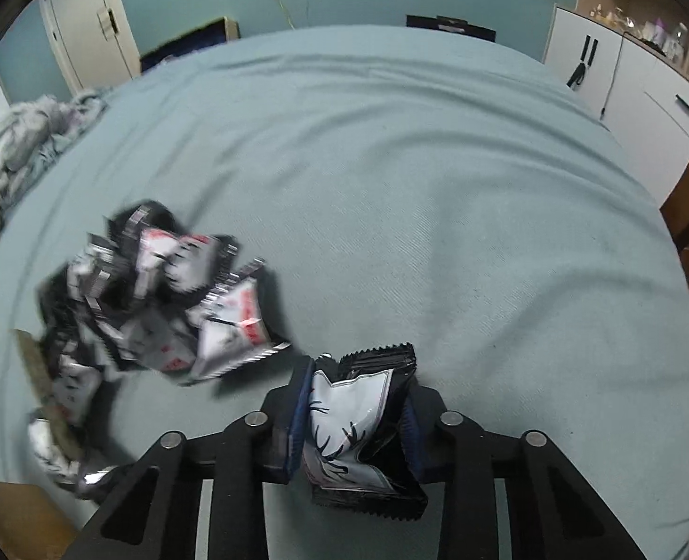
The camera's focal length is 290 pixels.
- the spot at (245, 307) depth value: 12.9 cm
- the spot at (401, 145) observed depth: 21.5 cm
- the spot at (172, 277) camera distance: 14.1 cm
- closer to viewer the spot at (229, 325) vs the spot at (402, 199): the spot at (229, 325)
- point-to-point distance the spot at (172, 277)–the spot at (590, 406): 24.8 cm
- lens-to-spot at (590, 406) distance: 10.9 cm
- spatial distance the spot at (402, 199) to the spot at (245, 307): 12.1 cm
